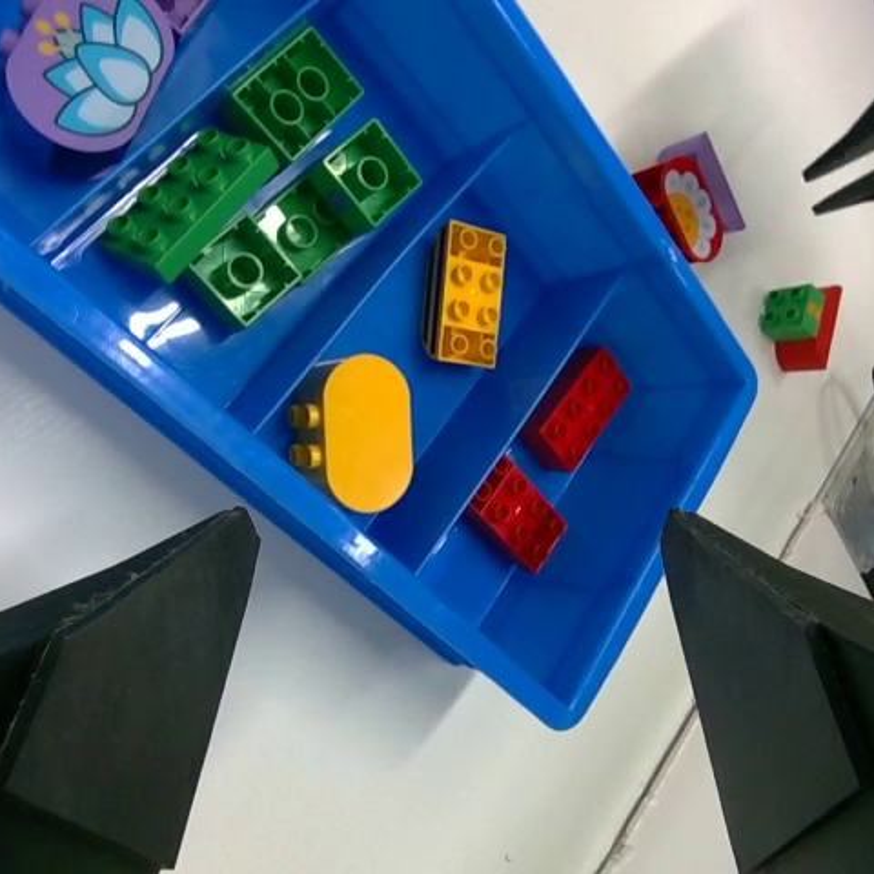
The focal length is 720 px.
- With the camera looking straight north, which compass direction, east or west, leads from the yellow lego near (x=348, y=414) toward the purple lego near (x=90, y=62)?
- West.
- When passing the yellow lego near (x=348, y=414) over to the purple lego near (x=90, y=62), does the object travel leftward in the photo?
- Yes.
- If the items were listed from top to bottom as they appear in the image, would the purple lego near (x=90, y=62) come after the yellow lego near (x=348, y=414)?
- No.
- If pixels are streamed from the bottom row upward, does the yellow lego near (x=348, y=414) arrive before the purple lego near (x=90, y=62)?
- Yes.
